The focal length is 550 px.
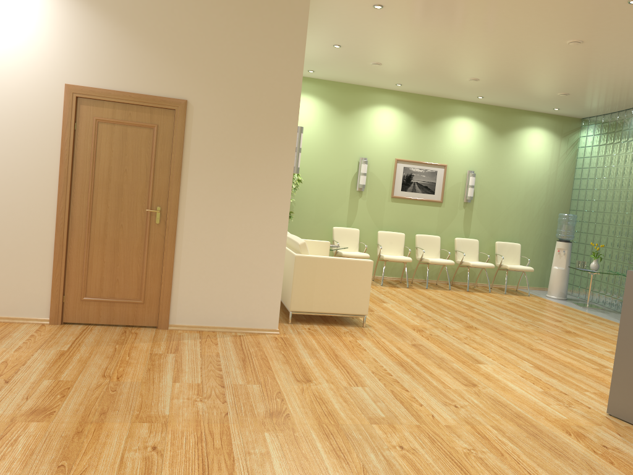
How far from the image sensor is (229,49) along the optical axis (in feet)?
16.4

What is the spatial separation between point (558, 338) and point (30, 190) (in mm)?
5848

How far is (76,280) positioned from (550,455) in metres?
4.02

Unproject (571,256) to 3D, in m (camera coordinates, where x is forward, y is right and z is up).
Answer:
(10.43, 4.85, -0.36)

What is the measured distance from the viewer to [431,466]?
296cm

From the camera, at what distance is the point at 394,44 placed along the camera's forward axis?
269 inches

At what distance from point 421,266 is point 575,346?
161 inches

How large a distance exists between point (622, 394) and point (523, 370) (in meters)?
1.09

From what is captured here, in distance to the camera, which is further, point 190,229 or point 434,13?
point 434,13

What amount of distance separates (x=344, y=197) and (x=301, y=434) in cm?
671

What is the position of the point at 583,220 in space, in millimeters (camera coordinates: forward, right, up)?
(10175, 4951, 316)

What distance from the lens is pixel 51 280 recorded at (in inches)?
192

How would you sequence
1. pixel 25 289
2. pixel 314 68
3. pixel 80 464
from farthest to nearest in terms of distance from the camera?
1. pixel 314 68
2. pixel 25 289
3. pixel 80 464

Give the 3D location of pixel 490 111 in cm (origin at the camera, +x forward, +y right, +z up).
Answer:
(1005, 319, 231)

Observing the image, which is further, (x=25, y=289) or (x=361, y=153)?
(x=361, y=153)

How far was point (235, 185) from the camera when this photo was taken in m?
5.14

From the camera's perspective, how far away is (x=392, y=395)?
3.98 meters

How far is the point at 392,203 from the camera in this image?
9.82 metres

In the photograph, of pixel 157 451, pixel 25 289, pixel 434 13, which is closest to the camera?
pixel 157 451

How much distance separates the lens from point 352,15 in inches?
234

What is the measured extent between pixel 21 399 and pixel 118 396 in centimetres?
55

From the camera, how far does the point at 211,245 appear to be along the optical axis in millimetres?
5143

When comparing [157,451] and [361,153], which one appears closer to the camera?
[157,451]
